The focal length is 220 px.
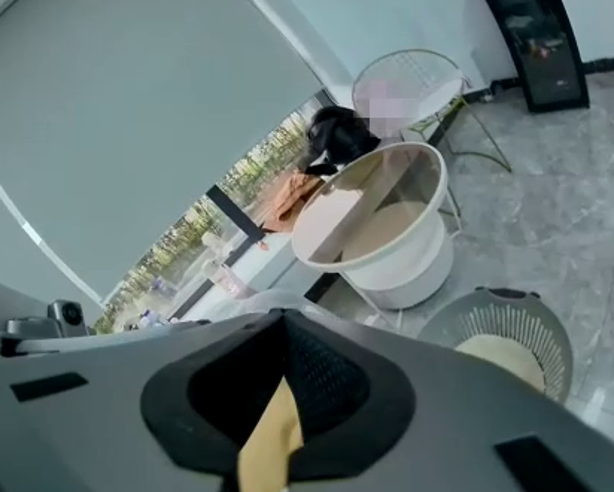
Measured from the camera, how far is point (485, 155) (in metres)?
1.047

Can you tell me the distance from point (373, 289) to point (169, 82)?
129.4 cm

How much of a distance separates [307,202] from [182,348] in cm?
98.4

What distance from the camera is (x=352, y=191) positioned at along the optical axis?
3.353 feet

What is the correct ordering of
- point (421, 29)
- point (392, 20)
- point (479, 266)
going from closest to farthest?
point (479, 266) → point (392, 20) → point (421, 29)

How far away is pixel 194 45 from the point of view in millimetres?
766

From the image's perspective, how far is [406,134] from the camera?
105.9 cm

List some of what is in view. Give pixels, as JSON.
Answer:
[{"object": "basket", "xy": [497, 340]}]

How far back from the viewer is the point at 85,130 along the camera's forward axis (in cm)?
66.8

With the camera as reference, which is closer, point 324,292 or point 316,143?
point 316,143

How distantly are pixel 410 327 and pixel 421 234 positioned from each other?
349 mm

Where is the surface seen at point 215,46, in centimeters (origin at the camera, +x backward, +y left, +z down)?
(-81.2, 45.9, -100.7)

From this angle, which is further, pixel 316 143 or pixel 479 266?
pixel 316 143

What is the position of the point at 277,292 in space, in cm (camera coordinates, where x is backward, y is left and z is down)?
(-80.3, 10.1, 16.8)

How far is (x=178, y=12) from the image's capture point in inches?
25.99

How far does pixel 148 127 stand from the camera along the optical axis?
2.642ft

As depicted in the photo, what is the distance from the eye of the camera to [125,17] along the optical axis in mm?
548

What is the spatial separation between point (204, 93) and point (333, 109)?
665 mm
